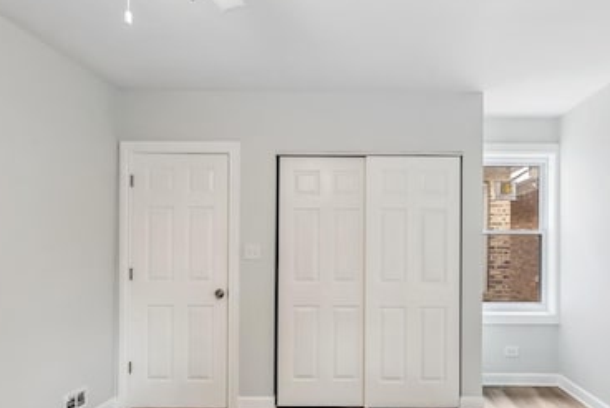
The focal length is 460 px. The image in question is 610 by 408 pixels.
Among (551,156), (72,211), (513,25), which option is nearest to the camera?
(513,25)

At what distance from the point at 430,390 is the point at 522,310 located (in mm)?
1346

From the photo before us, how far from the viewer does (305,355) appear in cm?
362

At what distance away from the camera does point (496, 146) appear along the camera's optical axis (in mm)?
4178

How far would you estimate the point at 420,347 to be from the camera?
3481 mm

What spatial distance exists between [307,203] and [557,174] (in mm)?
2393

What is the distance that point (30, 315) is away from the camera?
2.91m

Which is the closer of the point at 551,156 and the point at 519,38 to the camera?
the point at 519,38

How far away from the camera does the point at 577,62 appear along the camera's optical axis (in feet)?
9.44

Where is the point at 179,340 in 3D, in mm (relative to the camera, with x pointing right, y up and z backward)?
(-950, -1078, -3717)

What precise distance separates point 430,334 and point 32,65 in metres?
3.16

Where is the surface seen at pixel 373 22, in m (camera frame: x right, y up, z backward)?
(0.39, 0.97, -2.53)

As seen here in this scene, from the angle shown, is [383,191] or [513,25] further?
[383,191]

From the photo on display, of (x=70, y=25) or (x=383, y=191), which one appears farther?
(x=383, y=191)

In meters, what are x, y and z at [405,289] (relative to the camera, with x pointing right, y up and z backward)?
(0.80, -0.68, -3.53)

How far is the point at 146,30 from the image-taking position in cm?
285

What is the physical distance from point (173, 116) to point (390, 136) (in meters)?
1.71

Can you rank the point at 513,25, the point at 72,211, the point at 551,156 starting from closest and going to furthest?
1. the point at 513,25
2. the point at 72,211
3. the point at 551,156

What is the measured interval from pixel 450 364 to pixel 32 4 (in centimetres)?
344

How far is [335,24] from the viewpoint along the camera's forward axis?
2588 mm

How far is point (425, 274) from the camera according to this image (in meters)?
3.53

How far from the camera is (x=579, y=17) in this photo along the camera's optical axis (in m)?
2.31

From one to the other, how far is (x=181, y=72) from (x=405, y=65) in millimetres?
1573
